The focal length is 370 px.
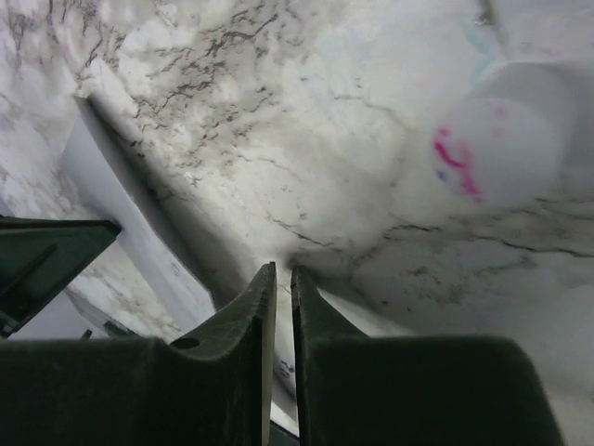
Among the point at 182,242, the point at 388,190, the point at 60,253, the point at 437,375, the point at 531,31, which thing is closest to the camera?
the point at 437,375

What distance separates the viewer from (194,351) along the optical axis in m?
0.068

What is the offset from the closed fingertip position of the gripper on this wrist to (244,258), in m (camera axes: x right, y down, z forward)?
(-0.021, -0.004, 0.026)

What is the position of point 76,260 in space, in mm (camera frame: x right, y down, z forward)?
(-153, 24, 247)

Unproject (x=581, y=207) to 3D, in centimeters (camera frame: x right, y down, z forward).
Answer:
(5.8, -0.4, 7.4)

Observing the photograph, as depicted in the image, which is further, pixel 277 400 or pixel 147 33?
pixel 277 400

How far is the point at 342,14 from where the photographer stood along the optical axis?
0.084 m

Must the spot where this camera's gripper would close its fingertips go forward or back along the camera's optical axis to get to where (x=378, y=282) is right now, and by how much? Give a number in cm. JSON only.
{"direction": "back", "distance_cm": 2.4}

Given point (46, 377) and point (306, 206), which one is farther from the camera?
point (306, 206)

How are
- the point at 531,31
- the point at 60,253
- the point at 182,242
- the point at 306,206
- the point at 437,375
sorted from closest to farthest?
the point at 437,375 < the point at 531,31 < the point at 306,206 < the point at 182,242 < the point at 60,253

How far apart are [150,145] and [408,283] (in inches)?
5.26

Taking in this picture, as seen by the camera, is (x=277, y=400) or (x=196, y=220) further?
(x=277, y=400)

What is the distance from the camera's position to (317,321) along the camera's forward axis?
0.089m

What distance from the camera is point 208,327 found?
86 mm

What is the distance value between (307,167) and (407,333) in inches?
2.70

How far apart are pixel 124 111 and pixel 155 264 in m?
0.116

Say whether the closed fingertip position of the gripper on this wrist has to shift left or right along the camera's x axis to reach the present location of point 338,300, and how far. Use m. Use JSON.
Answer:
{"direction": "right", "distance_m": 0.021}

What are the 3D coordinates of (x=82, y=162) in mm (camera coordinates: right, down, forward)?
(-145, -42, 240)

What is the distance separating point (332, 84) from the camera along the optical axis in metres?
0.095

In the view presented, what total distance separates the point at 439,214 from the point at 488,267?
19 millimetres

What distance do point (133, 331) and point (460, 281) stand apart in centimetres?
46.2

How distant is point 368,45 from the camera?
8.4cm

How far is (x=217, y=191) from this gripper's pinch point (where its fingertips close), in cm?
4.6

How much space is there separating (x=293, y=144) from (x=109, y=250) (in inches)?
10.70

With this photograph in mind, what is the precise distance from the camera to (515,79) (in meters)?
0.068

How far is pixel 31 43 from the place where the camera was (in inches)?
7.70

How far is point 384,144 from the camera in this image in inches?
3.74
